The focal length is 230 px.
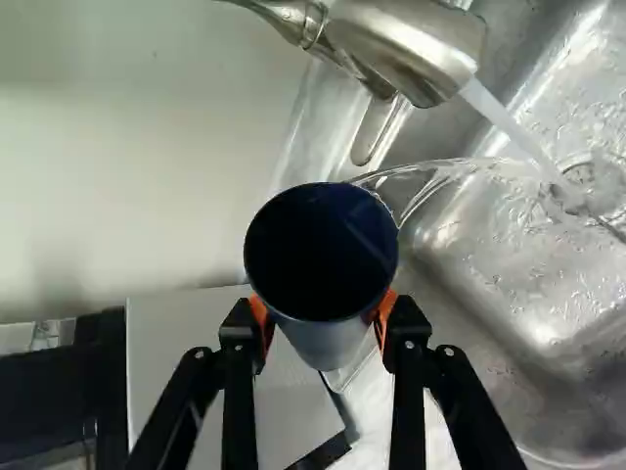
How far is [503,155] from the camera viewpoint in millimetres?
426

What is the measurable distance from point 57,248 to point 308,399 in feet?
1.611

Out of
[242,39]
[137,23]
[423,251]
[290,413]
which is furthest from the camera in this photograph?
[423,251]

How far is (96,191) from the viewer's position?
352mm

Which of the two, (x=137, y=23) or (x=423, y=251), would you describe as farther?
(x=423, y=251)

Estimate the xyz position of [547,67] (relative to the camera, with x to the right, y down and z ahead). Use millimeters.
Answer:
(380, -300, 376)

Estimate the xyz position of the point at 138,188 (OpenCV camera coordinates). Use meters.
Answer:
(-0.300, -0.092, 0.379)

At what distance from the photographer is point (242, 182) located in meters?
0.460

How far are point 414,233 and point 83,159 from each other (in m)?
0.583

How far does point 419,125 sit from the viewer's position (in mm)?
368

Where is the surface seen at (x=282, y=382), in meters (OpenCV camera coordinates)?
(-0.070, 0.244, 0.413)

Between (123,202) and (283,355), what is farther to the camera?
(283,355)

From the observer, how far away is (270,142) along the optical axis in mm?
437

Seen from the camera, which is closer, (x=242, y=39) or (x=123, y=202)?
(x=242, y=39)

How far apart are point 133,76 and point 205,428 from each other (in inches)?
18.77

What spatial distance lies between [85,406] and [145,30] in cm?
48.6

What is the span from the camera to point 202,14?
28.7cm

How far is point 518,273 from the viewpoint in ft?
1.329

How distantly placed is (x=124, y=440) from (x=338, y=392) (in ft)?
1.026

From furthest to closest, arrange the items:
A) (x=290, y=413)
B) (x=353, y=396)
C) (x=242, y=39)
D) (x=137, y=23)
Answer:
(x=353, y=396), (x=290, y=413), (x=242, y=39), (x=137, y=23)

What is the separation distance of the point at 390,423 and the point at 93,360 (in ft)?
1.498

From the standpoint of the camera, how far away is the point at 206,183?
429 mm

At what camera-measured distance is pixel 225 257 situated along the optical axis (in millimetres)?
559
